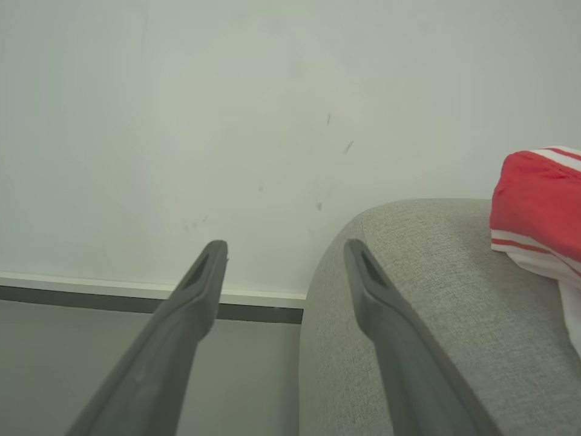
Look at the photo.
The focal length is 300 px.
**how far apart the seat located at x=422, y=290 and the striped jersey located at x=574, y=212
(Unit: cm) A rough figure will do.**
8 centimetres

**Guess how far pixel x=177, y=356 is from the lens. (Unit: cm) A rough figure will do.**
7 centimetres

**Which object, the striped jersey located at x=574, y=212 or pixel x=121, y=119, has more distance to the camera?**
Pixel x=121, y=119

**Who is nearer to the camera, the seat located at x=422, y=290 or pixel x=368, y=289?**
Pixel x=368, y=289

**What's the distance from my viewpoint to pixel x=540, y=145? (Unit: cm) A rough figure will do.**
40 centimetres

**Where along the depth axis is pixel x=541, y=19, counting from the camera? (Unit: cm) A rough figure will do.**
34 centimetres

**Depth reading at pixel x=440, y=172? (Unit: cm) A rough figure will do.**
42 centimetres

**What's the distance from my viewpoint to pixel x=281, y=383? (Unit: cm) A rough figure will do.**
45 centimetres

